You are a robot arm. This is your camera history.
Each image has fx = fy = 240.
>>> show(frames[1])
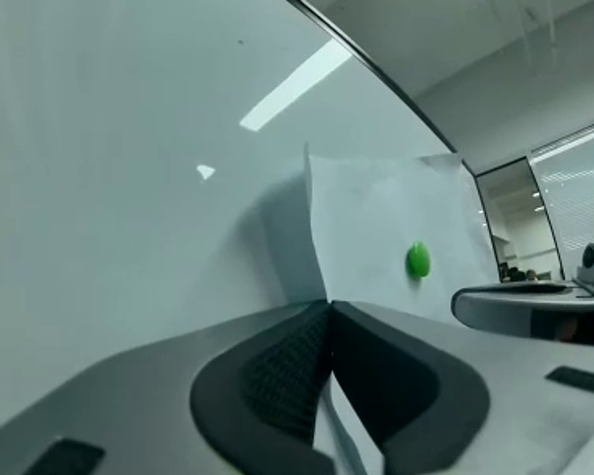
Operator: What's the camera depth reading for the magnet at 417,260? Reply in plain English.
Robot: Approximately 17.8 cm.
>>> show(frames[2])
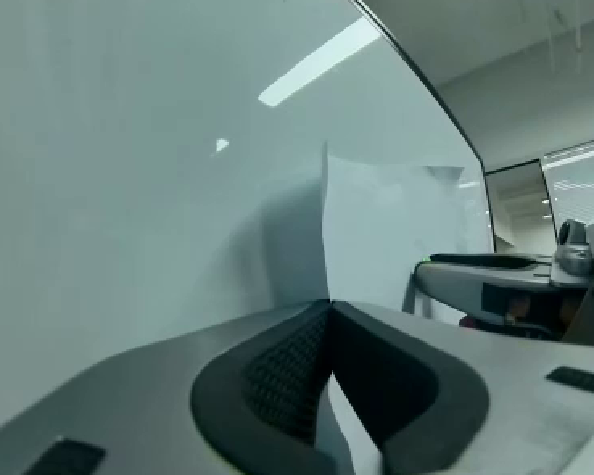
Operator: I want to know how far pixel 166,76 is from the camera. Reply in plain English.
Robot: I'd estimate 8.3 cm.
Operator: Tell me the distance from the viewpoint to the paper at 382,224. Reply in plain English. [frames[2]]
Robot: Depth: 16.5 cm.
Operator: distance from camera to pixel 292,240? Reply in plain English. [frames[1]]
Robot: The depth is 11.5 cm.
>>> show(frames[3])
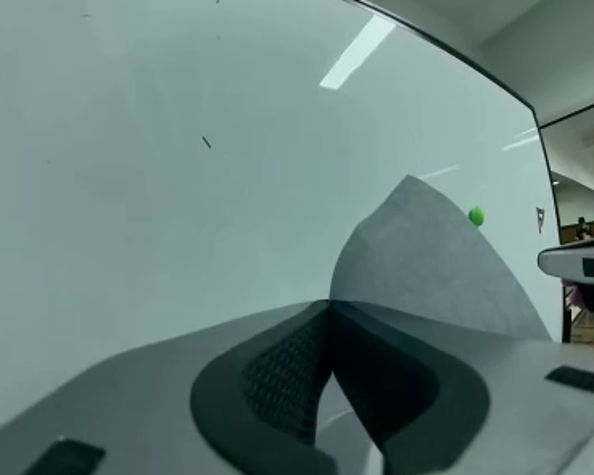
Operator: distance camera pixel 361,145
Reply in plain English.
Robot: I'd estimate 23.0 cm.
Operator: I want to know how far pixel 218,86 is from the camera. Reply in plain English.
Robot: It's 18.6 cm away.
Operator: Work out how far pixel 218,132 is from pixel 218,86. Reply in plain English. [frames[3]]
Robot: Approximately 4.6 cm.
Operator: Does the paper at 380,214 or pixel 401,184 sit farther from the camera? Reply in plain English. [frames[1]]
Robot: Pixel 401,184 is deeper.
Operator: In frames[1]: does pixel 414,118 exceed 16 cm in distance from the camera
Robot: yes
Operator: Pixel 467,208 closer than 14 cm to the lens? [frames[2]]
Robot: no
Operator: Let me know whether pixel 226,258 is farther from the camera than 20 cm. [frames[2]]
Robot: no
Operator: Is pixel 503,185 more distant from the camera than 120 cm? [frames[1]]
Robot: yes
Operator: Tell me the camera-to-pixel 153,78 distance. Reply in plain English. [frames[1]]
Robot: I'd estimate 8.1 cm.
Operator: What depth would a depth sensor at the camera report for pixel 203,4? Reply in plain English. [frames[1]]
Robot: Somewhere near 9.7 cm.
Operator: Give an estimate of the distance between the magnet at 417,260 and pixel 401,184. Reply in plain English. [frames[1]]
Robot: approx 6.8 cm
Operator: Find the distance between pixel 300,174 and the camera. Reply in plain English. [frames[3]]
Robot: Pixel 300,174 sits about 20.8 cm away.
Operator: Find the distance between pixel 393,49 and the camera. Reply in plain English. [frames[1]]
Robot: Maybe 171.1 cm.
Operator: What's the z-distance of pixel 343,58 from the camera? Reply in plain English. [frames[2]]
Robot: Pixel 343,58 sits about 16.1 cm away.
